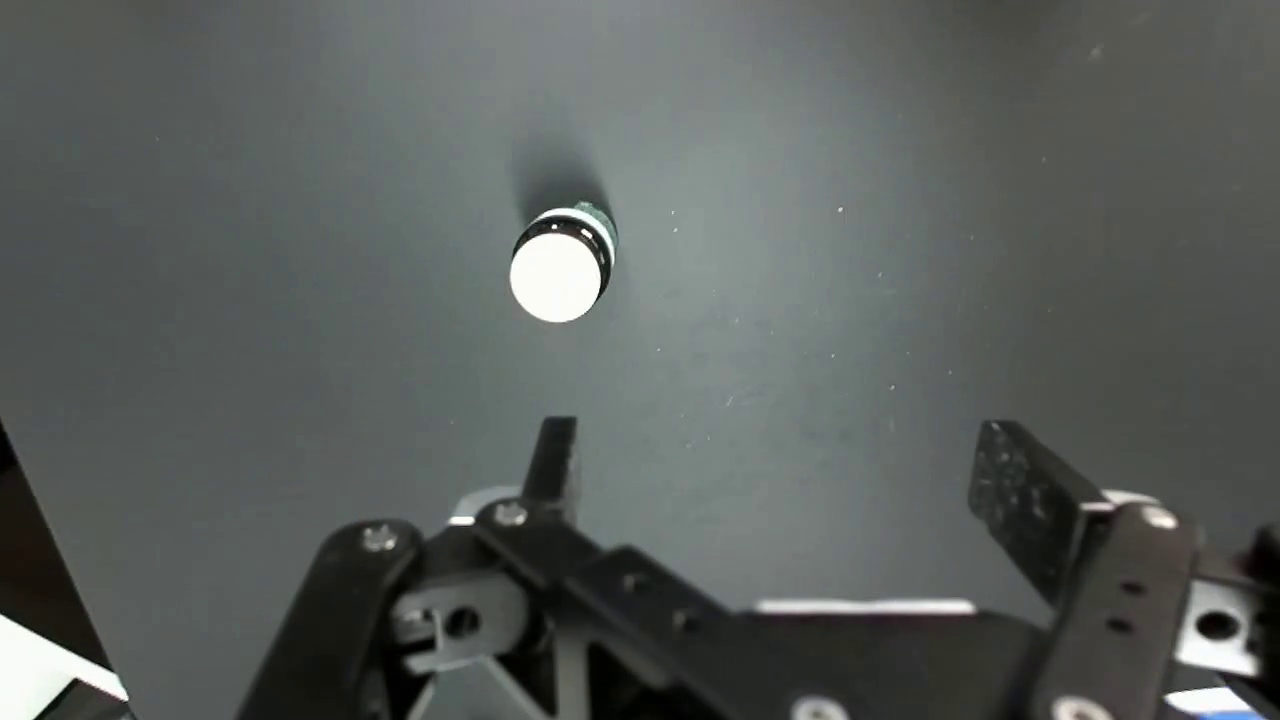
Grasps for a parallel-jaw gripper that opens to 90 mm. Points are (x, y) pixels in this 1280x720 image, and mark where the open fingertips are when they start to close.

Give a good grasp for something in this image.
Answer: [[504, 232], [616, 288]]

